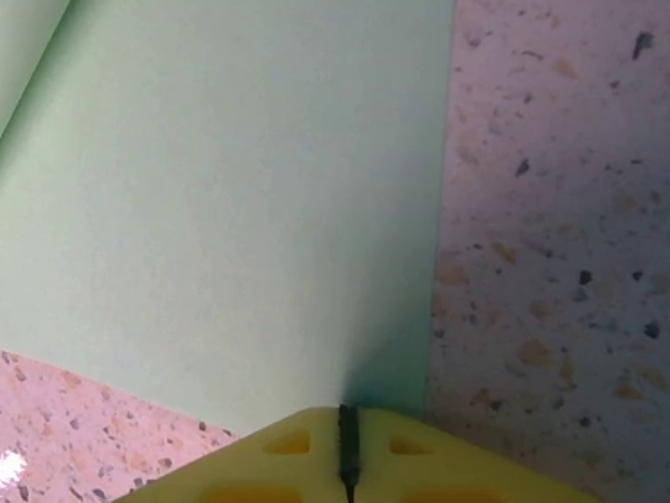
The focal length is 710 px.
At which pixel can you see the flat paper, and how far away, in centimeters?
(250, 108), 8.7 centimeters

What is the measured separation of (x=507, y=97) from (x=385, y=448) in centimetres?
4.1

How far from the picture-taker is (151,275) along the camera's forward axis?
0.340 ft

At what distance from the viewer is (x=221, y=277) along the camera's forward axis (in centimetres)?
9.8

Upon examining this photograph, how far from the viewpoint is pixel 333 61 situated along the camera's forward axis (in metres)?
0.080

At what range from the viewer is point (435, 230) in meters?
0.081

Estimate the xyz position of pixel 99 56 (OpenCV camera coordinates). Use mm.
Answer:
(-32, -27, 94)

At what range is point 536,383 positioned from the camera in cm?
8.2

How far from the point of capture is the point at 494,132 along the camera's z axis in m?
0.074

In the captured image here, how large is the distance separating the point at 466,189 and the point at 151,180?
0.045 metres

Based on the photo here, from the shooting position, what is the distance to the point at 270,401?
102mm

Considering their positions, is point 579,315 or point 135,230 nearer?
point 579,315

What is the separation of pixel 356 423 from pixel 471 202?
0.099 feet

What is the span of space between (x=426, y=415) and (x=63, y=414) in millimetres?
68

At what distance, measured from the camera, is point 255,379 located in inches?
4.00

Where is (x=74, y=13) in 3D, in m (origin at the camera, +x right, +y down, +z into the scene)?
(-0.036, -0.032, 0.093)

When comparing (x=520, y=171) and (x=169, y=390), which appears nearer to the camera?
(x=520, y=171)
